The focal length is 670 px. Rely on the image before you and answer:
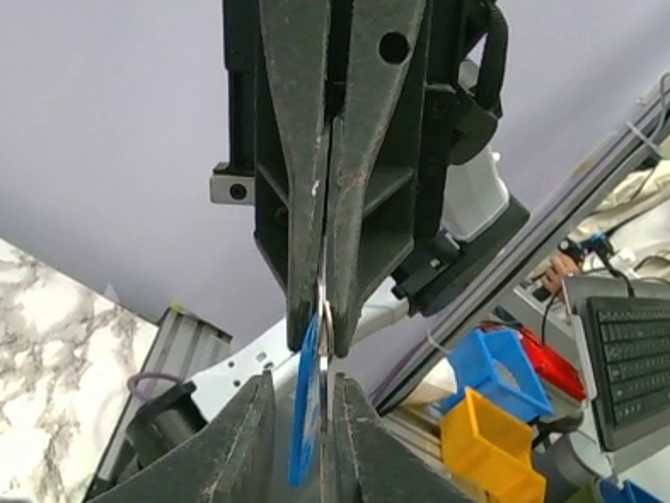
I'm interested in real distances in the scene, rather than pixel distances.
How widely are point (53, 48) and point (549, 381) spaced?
1142mm

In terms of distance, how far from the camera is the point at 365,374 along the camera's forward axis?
89.9 cm

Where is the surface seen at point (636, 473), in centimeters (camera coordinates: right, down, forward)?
(122.8, 90.0, 263.6)

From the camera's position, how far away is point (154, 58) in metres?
0.718

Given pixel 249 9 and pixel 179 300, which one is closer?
pixel 249 9

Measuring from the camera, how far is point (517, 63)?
0.707m

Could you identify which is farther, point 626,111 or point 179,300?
point 179,300

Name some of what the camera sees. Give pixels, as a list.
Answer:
- blue tag [306,406]
- thin silver key [324,445]

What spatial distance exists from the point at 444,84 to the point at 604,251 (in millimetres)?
1262

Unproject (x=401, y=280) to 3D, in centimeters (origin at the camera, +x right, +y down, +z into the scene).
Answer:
(5.7, 2.6, 57.3)

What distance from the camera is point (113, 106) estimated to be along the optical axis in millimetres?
744

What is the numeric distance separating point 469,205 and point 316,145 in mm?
355

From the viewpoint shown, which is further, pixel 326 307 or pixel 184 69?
pixel 184 69

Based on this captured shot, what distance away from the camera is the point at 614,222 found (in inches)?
68.44

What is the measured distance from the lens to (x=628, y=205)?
5.660 feet

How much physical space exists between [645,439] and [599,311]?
0.156 meters

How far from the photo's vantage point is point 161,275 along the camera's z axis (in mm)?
846

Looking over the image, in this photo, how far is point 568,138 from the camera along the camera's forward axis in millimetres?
744
